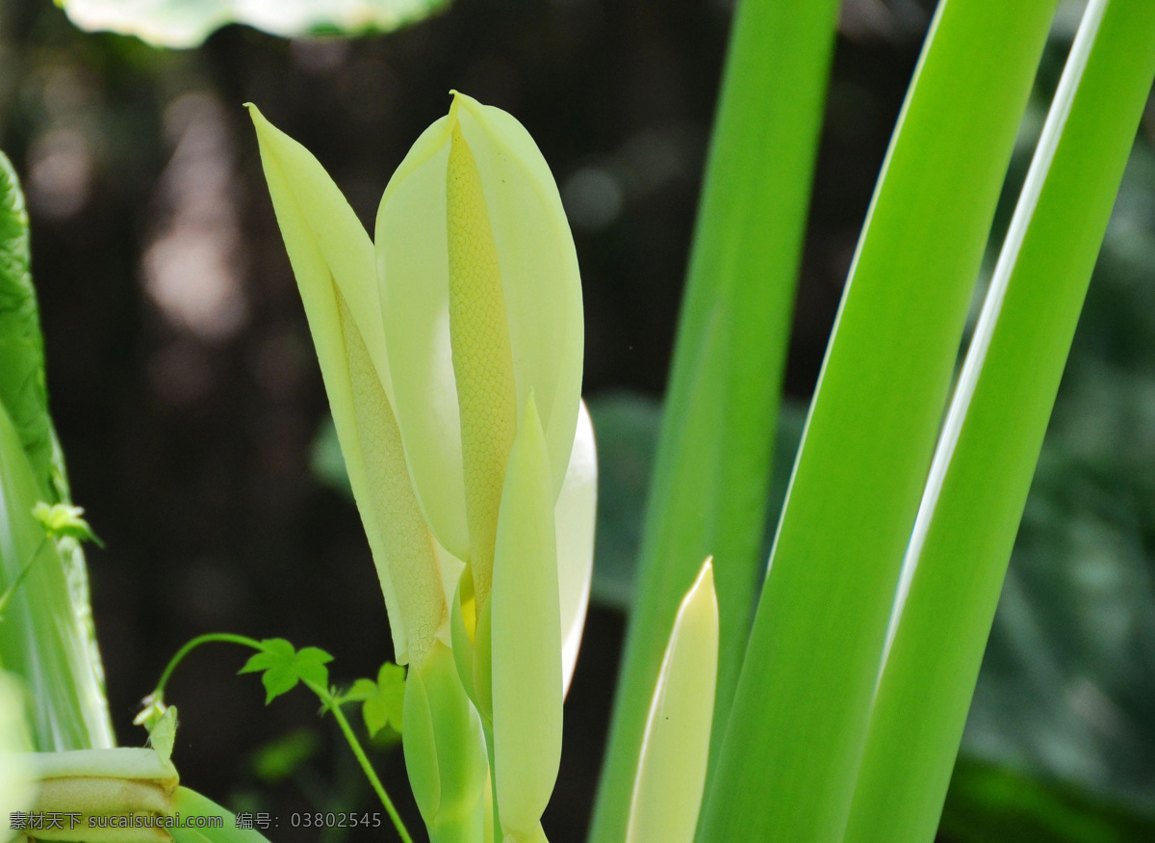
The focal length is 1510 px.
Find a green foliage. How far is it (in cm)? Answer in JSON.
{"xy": [288, 668], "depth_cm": 38.4}
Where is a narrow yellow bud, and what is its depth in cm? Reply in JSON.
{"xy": [477, 354], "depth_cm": 32.9}
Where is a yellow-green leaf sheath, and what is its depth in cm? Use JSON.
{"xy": [357, 380], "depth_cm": 34.6}
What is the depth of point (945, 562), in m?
0.370
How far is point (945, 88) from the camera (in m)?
0.347
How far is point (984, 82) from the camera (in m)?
0.345
